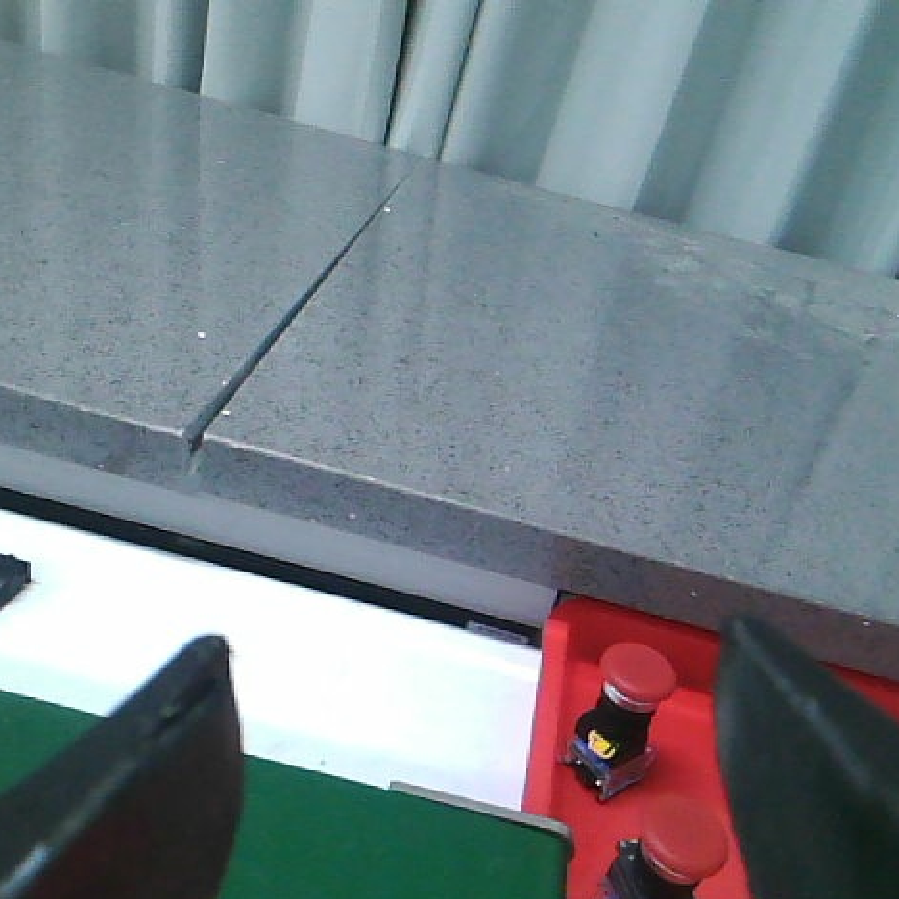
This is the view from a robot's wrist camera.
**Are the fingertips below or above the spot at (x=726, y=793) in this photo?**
In the photo, the fingertips are above the spot at (x=726, y=793).

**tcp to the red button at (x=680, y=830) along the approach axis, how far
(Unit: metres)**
Approximately 0.213 metres.

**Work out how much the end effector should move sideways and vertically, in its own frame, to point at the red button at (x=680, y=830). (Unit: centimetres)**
Move the gripper 8.3 centimetres right and 21.7 centimetres down.

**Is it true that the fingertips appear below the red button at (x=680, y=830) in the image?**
No.

